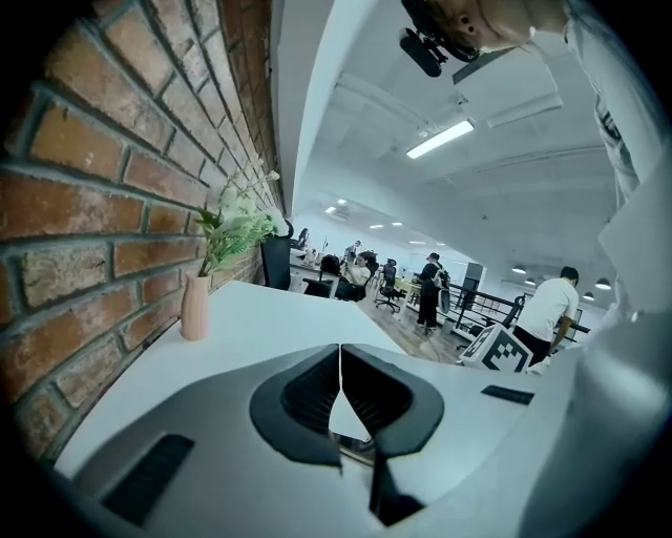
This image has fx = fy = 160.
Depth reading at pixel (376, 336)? 49 centimeters
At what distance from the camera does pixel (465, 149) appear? 165 centimeters
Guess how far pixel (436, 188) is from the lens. 314 centimeters
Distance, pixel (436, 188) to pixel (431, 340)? 330 centimeters
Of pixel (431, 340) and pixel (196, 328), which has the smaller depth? pixel (196, 328)
